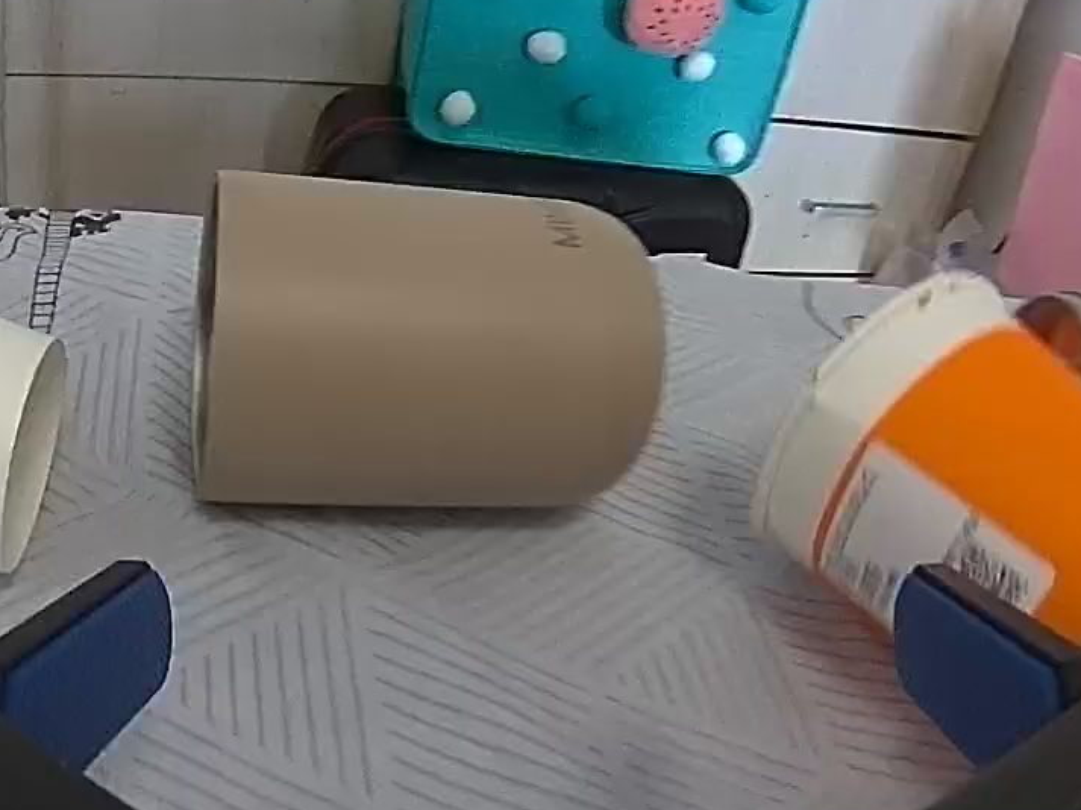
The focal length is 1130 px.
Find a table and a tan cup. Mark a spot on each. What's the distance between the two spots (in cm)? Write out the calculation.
Table: at (448, 678), depth ~ 22.7 cm
Tan cup: at (425, 367), depth ~ 23.1 cm
Offset across the image ~ 6.5 cm
Depth offset = 23.1 - 22.7 = 0.4 cm
Total distance = sqrt(offset across the image**2 + depth offset**2) = sqrt(6.5**2 + 0.4**2) = 6.5 cm
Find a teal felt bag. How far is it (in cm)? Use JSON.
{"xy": [607, 26], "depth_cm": 79.5}
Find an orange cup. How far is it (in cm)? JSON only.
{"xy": [1008, 496], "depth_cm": 20.6}
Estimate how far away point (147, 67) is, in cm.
90.5
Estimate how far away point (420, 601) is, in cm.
24.4
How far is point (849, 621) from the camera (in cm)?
26.6
